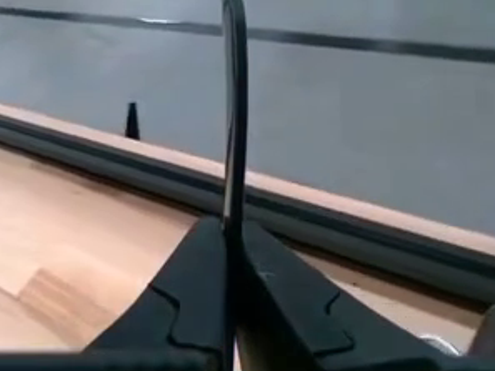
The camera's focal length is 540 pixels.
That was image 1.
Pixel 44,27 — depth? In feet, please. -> 8.6
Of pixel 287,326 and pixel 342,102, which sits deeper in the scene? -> pixel 342,102
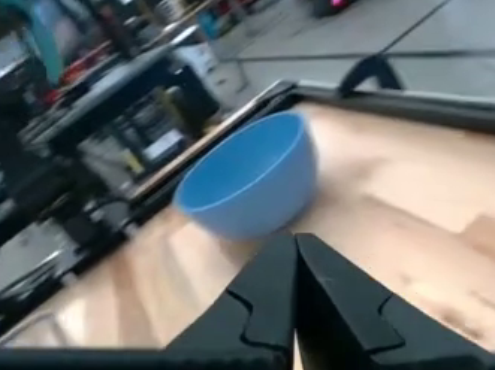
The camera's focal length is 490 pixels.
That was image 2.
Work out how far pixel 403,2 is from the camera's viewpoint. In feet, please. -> 13.2
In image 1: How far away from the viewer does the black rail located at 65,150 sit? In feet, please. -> 1.2
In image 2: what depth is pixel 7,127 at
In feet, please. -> 2.0
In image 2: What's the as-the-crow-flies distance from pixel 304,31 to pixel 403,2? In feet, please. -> 4.2
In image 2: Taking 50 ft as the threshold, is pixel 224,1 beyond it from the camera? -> No.
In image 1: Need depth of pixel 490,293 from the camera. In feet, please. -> 0.8
